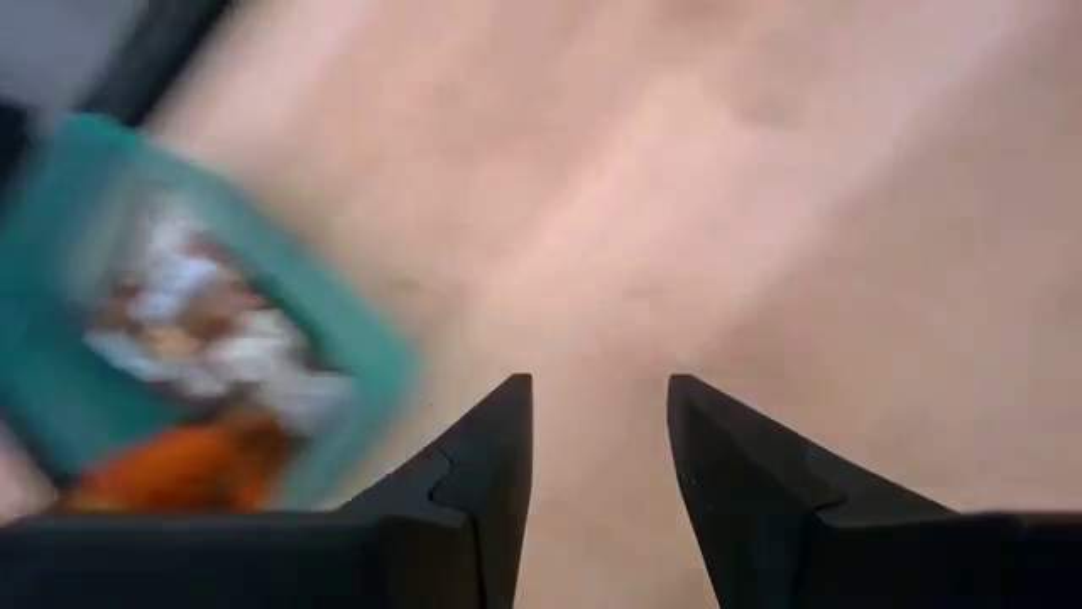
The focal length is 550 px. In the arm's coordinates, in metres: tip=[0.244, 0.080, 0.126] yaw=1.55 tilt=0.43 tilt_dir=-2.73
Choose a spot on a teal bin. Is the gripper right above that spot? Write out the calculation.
Teal bin: at (80, 408)
Going straight down, the gripper lands at: (627, 365)
Gap right in the picture ≈ -0.263 m
Gap up in the picture ≈ -0.022 m
Picture right, in the arm's axes = (cos(yaw), sin(yaw)) = (cos(1.55), sin(1.55)) = (0.021, 1.000)
Picture up, in the arm's axes = (-sin(yaw), cos(yaw)) = (-1.000, 0.021)
Move = gap right × picture right + gap up × picture up = -0.263 × (0.021, 1.000) + (-0.022) × (-1.000, 0.021) = (0.016, -0.263) m
Goal = tip + move = (0.244, 0.080) + (0.016, -0.263) = (0.260, -0.183) m
Length of the move = √(0.016² + (-0.263)²) = 0.263 m
Lined up (within 0.02 m)? 0.263 ≥ 0.02, so no
